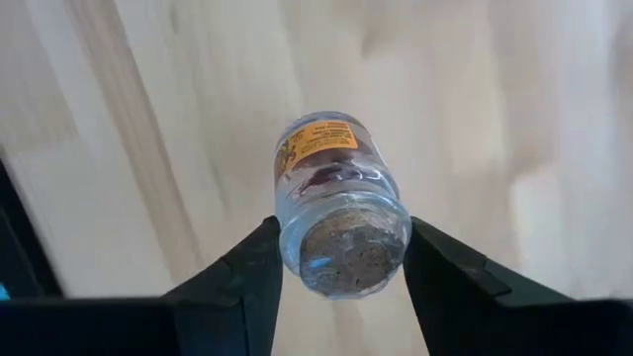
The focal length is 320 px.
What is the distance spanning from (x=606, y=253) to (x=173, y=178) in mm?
345

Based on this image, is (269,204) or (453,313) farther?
(269,204)

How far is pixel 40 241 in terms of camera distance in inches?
8.19

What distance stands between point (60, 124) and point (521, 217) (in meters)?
0.328

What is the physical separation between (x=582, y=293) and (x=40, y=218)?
0.414 metres

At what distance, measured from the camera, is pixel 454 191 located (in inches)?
9.34

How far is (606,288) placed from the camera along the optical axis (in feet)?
0.888

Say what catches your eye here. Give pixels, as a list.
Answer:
- small glass jar (331,183)

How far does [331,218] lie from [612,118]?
0.916 ft

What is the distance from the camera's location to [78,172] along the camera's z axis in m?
0.204

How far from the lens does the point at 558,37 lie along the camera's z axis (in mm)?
226

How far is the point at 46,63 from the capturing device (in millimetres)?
191

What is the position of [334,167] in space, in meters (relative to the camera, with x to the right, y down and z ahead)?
(0.005, -0.003, 0.094)

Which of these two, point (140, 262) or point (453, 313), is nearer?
point (453, 313)

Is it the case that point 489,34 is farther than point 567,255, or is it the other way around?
point 567,255

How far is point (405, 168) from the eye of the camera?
229 millimetres

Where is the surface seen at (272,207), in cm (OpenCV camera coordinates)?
(-3.0, 2.0, 22.3)

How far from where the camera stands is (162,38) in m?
0.195
